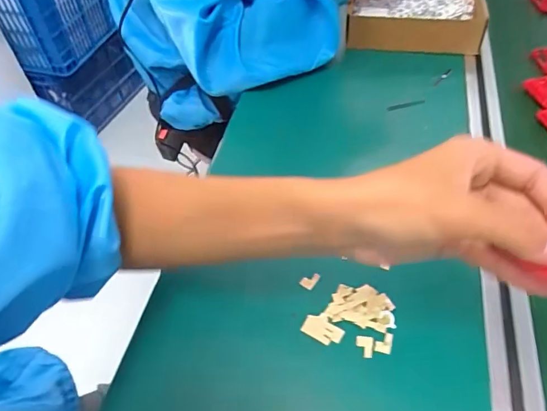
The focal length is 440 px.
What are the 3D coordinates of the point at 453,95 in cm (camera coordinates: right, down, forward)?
(24.6, -15.0, 57.7)

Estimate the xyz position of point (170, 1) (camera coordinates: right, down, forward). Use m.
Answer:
(-0.131, -0.263, 0.581)

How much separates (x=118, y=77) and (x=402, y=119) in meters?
1.446

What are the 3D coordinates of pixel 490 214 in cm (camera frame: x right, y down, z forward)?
(11.5, 0.5, 22.1)

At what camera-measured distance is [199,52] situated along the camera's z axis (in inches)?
24.13

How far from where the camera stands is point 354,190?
10.30 inches

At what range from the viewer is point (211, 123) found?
81.8 centimetres

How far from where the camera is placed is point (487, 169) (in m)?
0.256

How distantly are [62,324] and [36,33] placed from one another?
34.41 inches

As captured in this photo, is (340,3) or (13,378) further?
(340,3)

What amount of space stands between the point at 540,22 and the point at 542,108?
0.293 m

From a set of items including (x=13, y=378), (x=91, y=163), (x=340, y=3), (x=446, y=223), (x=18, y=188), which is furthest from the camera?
(x=340, y=3)

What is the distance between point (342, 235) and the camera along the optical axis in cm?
26.8

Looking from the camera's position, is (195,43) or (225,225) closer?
(225,225)

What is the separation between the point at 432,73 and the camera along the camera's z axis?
61.8 centimetres

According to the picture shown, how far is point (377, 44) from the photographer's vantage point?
2.161 feet

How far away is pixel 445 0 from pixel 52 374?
2.381 feet

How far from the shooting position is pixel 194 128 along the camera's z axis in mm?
855

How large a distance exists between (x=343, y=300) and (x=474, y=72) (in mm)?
420

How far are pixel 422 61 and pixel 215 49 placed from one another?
307mm

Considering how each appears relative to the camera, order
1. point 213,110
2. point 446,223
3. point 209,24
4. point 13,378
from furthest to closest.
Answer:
point 213,110 → point 209,24 → point 13,378 → point 446,223

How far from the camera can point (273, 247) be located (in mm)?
305

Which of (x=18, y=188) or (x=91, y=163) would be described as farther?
(x=91, y=163)
